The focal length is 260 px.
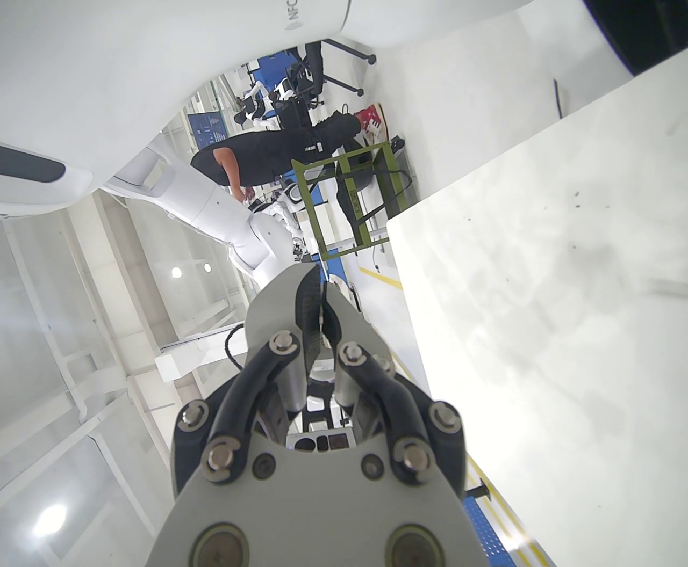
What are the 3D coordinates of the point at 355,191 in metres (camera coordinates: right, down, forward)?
(0.207, -0.650, 1.747)

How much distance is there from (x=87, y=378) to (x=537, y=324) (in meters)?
3.950

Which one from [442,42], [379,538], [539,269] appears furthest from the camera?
[442,42]

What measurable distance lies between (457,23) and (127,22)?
0.840 ft

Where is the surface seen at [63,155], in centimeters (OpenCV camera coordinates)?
(-20.5, -10.3, 18.4)

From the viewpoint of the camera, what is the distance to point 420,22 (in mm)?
196

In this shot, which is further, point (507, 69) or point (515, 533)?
point (515, 533)

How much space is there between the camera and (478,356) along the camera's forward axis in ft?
1.402

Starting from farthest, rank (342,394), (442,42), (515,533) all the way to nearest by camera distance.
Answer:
(515,533), (442,42), (342,394)

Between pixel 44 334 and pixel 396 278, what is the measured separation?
3.849 m

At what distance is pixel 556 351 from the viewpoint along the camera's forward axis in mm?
259

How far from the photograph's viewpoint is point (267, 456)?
0.062 metres

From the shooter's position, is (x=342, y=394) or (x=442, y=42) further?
(x=442, y=42)

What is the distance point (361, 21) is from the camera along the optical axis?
7.38 inches

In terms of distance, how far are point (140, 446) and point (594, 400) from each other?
4393 millimetres

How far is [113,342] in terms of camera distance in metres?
3.270

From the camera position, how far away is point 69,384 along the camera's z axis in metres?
2.494

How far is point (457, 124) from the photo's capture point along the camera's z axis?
3.842 feet

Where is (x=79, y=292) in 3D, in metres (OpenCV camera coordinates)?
(-2.963, 0.074, 2.947)

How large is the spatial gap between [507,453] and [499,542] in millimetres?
2233

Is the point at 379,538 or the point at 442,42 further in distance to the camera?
the point at 442,42

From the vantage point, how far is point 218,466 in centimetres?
5.6

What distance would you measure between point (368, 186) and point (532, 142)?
8.672ft
